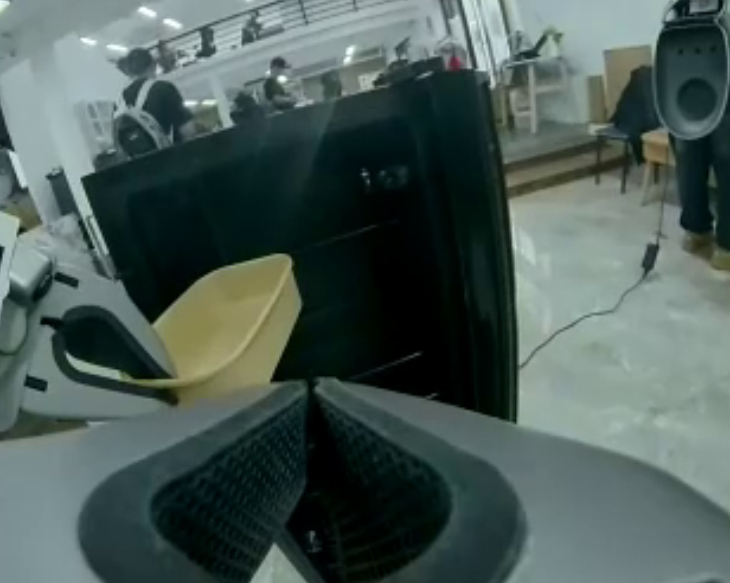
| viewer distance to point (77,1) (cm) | 198 |
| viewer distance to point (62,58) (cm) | 256 |
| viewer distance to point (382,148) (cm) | 39 |
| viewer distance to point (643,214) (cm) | 202 |
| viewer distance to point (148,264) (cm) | 33 |
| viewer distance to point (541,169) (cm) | 291 |
